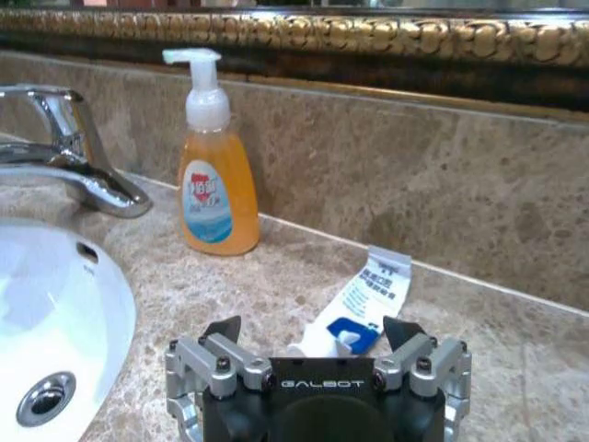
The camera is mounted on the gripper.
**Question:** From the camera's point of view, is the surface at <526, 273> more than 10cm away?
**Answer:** Yes.

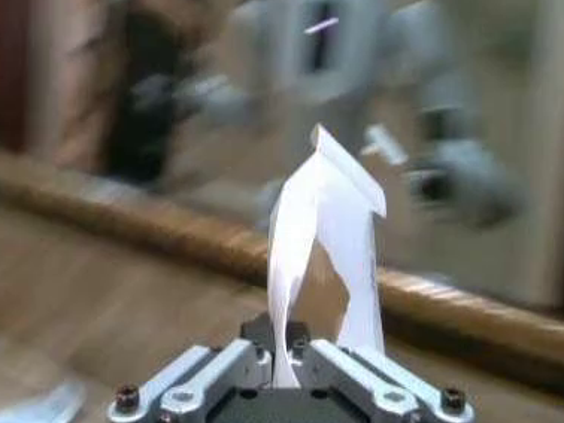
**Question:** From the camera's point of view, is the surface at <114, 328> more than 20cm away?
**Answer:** Yes.

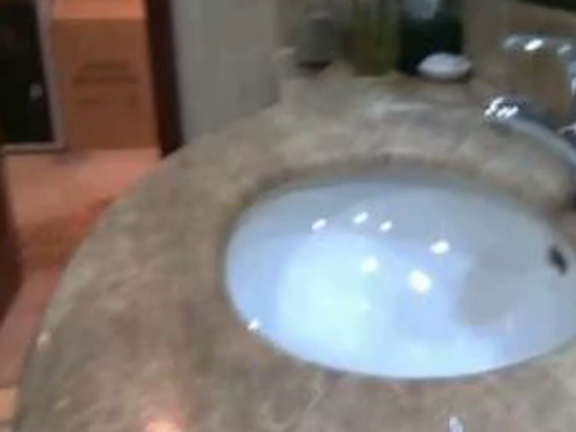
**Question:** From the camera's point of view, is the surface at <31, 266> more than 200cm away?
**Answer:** Yes.

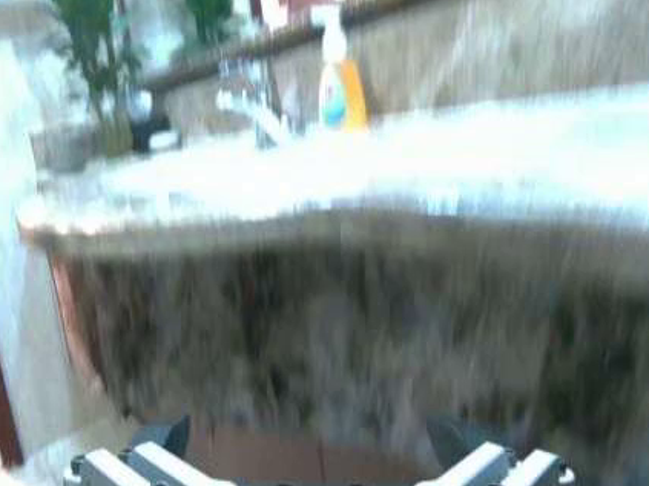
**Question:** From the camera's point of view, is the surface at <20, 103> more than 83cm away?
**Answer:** Yes.

